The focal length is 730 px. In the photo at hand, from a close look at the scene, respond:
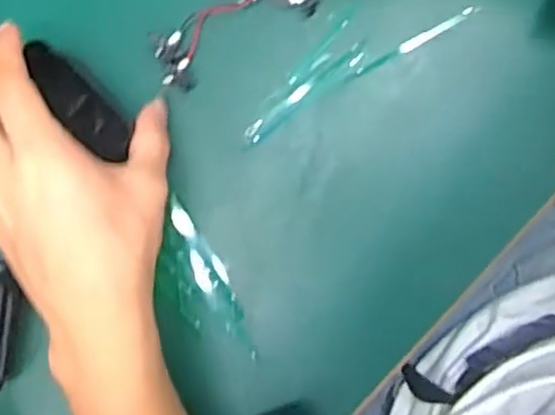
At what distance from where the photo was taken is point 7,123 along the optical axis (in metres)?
0.339

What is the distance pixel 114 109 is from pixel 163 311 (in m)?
0.116

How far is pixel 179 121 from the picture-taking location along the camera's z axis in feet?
1.344

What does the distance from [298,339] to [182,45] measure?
175 mm

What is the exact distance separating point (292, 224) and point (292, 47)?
10.0cm

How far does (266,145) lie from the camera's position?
409 millimetres

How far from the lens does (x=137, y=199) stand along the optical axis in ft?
1.137

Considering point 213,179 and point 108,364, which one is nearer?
point 108,364

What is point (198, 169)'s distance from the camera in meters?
0.411

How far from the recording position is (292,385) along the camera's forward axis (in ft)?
1.331

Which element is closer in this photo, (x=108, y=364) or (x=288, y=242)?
(x=108, y=364)

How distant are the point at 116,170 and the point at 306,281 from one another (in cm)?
12.5

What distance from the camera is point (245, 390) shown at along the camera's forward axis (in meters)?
0.407

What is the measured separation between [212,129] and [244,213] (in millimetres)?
51

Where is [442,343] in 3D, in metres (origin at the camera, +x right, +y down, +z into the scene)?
(0.117, 0.096, 0.516)

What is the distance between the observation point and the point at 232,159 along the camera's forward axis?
410 millimetres

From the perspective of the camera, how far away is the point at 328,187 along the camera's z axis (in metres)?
0.407

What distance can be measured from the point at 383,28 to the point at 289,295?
6.27 inches

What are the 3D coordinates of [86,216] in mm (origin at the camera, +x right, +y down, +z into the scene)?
(-85, 4, 330)

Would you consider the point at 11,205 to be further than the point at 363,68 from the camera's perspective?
No

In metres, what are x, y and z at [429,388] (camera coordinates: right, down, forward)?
(0.099, 0.118, 0.477)
